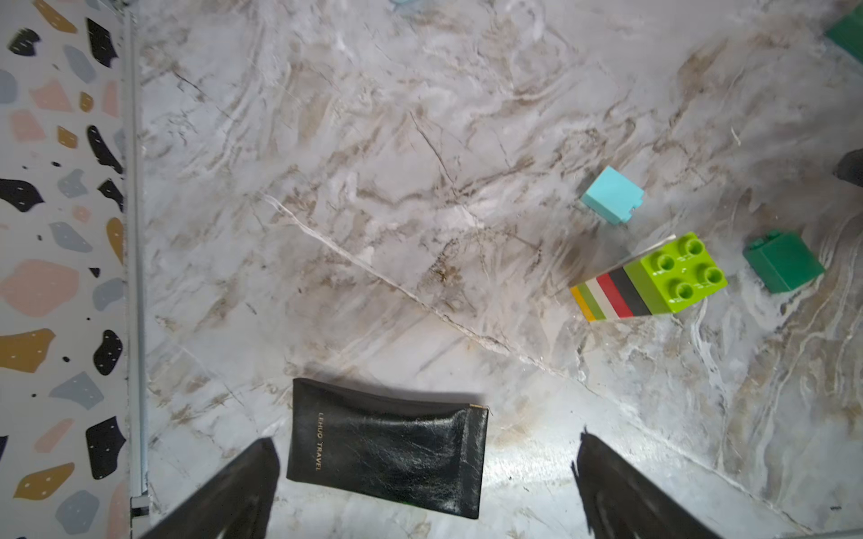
To reach the black leather pouch @ (388,448), the hand has to go left.
The gap from the gripper tips to the loose light blue brick @ (611,194) is around 10.9 inches.
Looking down the gripper's axis, the fingertips are behind the black leather pouch @ (388,448) by 4.3 inches.
